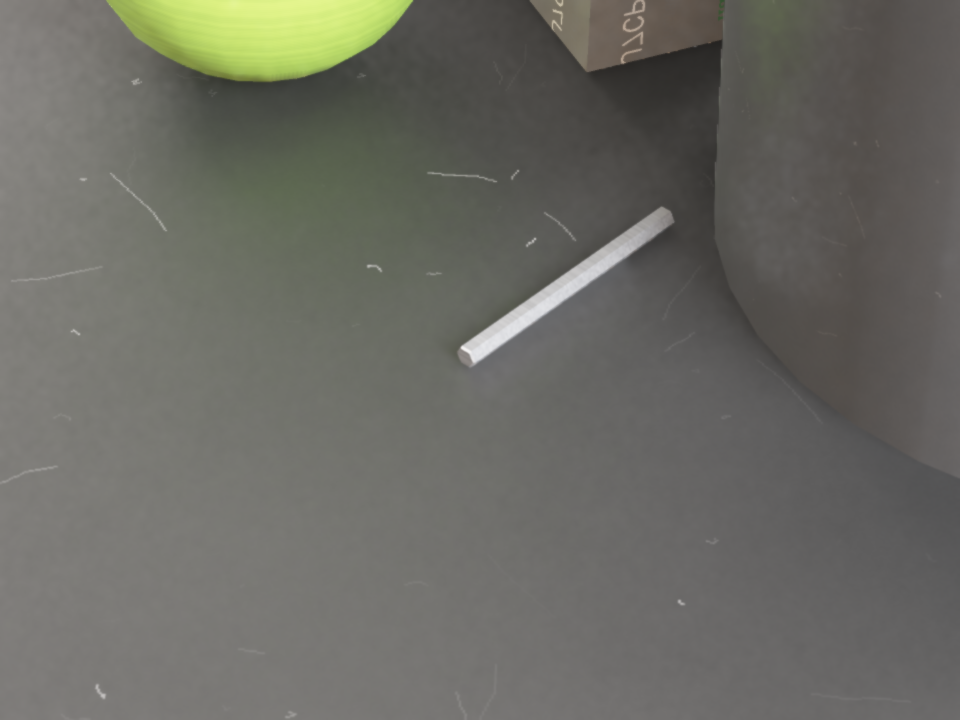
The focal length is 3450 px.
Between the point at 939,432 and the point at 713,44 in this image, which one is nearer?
the point at 939,432

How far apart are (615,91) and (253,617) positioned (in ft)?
0.631

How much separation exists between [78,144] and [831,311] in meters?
0.185

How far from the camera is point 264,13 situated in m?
0.762

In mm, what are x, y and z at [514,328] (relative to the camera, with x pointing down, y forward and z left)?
(-7, 733, -7)

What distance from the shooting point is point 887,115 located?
26.14 inches

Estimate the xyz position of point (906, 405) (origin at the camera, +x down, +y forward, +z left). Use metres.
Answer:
(0.009, 0.703, -0.087)

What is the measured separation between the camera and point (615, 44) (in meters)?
0.808

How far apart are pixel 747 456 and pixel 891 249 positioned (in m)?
0.056

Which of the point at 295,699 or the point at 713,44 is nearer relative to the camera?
the point at 295,699

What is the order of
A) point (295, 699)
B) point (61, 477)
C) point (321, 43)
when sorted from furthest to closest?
point (321, 43)
point (61, 477)
point (295, 699)

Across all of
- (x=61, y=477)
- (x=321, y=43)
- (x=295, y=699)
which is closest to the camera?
(x=295, y=699)

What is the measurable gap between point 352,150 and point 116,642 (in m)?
0.164

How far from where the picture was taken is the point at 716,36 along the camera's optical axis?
82.0 centimetres

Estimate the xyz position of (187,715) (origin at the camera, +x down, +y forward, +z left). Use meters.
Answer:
(0.067, 0.649, 0.055)

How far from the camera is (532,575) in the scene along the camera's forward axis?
68.0 centimetres

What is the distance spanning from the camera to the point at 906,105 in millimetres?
659

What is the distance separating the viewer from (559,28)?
2.686ft

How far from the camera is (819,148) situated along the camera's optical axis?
0.687m

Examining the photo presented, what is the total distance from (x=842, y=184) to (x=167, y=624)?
159 mm

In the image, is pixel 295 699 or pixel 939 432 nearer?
pixel 295 699

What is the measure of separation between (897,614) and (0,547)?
0.580ft

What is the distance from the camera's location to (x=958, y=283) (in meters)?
0.675
